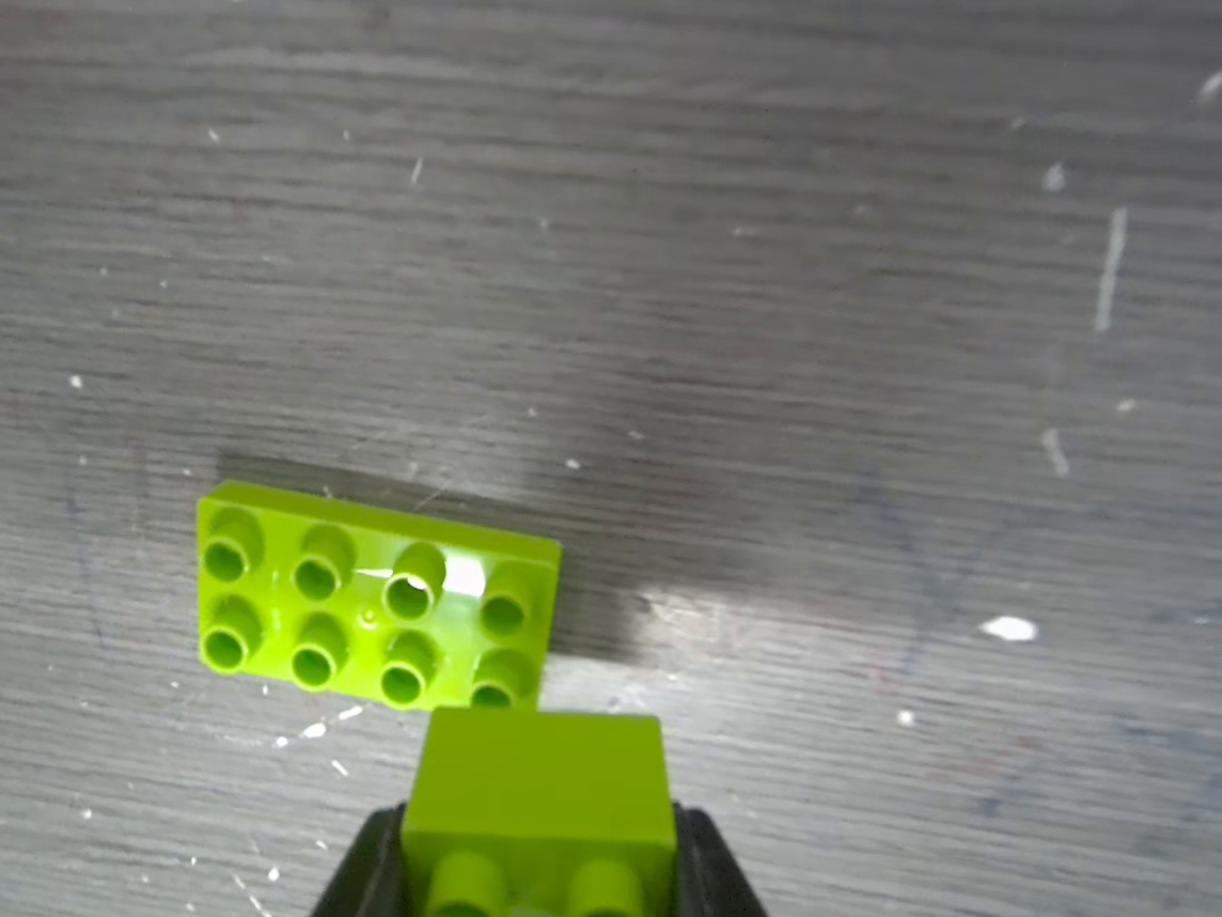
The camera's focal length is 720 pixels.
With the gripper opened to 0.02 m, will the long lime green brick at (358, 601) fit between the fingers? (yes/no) no
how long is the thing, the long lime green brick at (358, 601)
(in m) 0.059
